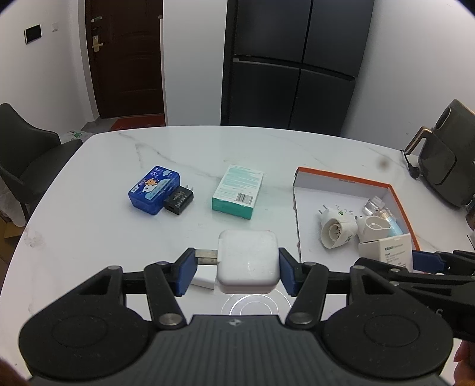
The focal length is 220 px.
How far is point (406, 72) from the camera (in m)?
0.736
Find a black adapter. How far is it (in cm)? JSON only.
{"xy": [178, 202], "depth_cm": 36.3}
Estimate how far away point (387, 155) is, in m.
0.604
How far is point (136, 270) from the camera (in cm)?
29.2
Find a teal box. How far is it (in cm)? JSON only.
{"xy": [237, 193], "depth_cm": 37.5}
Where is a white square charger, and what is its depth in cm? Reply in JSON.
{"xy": [248, 261], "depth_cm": 13.3}
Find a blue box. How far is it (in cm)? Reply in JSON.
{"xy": [154, 190], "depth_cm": 36.3}
